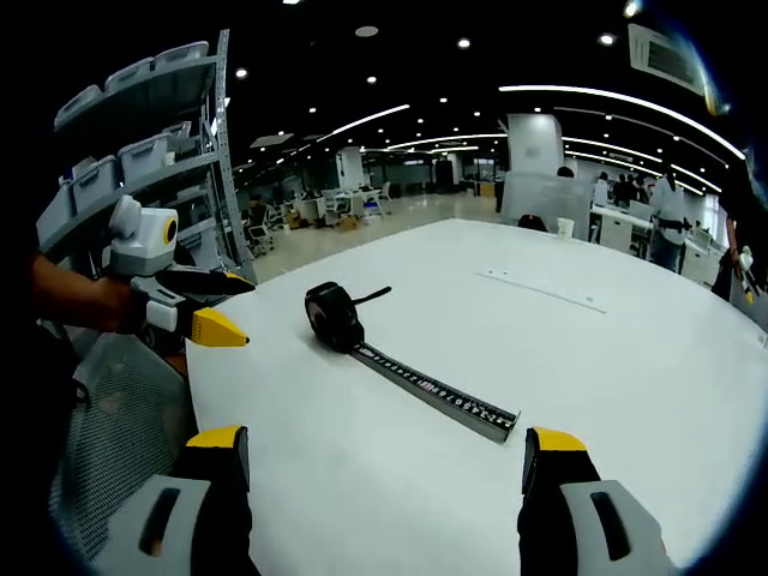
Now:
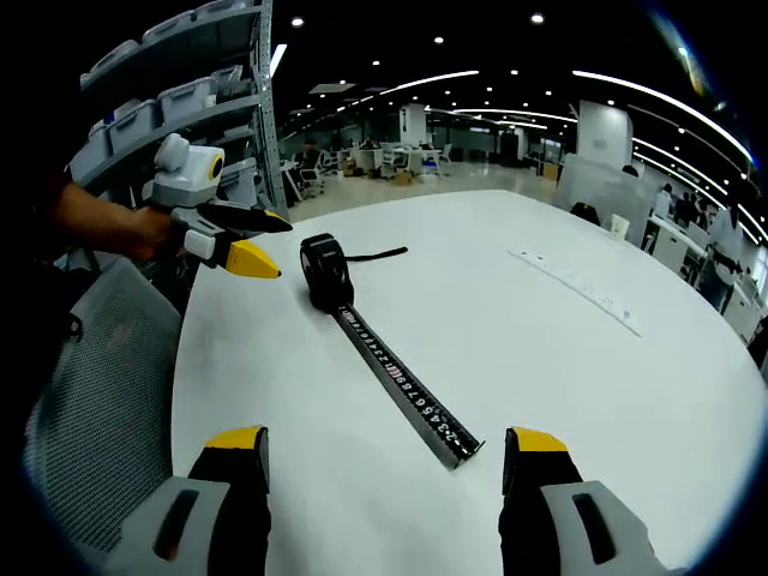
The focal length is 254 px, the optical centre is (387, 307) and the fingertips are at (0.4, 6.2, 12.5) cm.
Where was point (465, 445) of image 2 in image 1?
[507, 420]
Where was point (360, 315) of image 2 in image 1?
[375, 348]
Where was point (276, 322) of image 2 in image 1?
[294, 371]
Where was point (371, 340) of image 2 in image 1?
[395, 367]
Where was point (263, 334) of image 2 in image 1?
[283, 384]
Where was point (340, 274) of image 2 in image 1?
[351, 316]
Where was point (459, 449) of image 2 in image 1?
[502, 425]
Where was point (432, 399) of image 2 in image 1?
[467, 396]
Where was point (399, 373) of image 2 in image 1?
[431, 386]
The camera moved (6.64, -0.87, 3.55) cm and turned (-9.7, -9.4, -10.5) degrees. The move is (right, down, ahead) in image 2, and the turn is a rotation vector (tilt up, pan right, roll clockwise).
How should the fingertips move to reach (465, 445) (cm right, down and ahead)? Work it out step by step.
Same point in image 1: (507, 420)
Lens distortion: too large to triangulate
Depth by eye ≈ 16.0 cm
Right of the camera ≈ 5.7 cm
Down from the camera ≈ 10.0 cm
From the fingertips = (right, down, depth) − fingertips = (5.7, 10.0, 16.0) − (0.4, 6.2, 12.5) = (5.3, 3.8, 3.5) cm
Between the fingers? no
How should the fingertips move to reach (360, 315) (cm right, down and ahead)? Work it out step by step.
Same point in image 1: (375, 348)
Lens distortion: small
With the camera's turn undone = (375, 348) rotated by (9.7, 9.4, 10.5) degrees = (413, 306)
Disparity in x = 413 − 360 = 53 px
Pixels from centre = 413 − 387 = 26 px
Depth = (focal length × move right − pixels from centre × move ahead) / disparity = (254 × 6.64 − 26 × 3.55) / 53 = (1686.56 − 92.3) / 53 = 1594.26 / 53 = 30.1 cm
Right of the camera = (x − centre x) × depth / focal length = (360 − 387) × 30.1 / 254 = -3.2 cm
Down from the camera = (y − centre y) × depth / focal length = (315 − 307) × 30.1 / 254 = 0.9 cm
From the fingertips = (right, down, depth) − fingertips = (-3.2, 0.9, 30.1) − (0.4, 6.2, 12.5) = (-3.6, -5.3, 17.6) cm
Between the fingers? no
